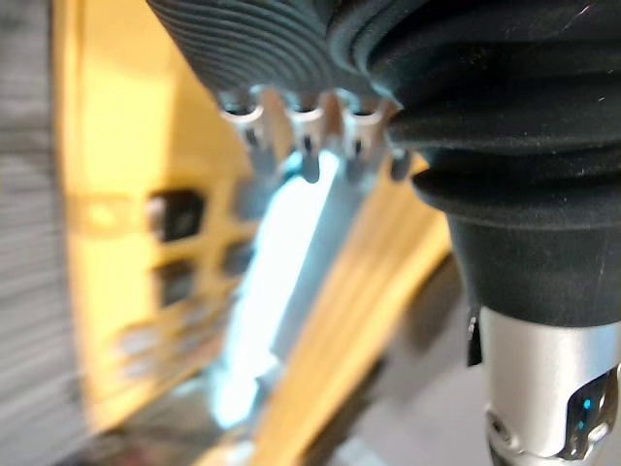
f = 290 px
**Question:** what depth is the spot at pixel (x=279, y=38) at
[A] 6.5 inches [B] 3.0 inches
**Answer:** [B]

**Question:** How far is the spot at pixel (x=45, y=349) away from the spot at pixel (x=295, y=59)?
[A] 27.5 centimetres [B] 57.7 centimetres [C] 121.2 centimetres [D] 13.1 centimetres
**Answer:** [C]

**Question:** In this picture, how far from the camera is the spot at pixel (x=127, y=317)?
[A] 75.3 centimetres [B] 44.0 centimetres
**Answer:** [A]

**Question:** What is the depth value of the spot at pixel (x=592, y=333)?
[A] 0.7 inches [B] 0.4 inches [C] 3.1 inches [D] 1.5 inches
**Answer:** [C]

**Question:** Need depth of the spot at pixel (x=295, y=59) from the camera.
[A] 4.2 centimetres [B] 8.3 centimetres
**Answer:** [B]

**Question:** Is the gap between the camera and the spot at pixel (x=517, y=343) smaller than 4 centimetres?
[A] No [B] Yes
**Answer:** [A]

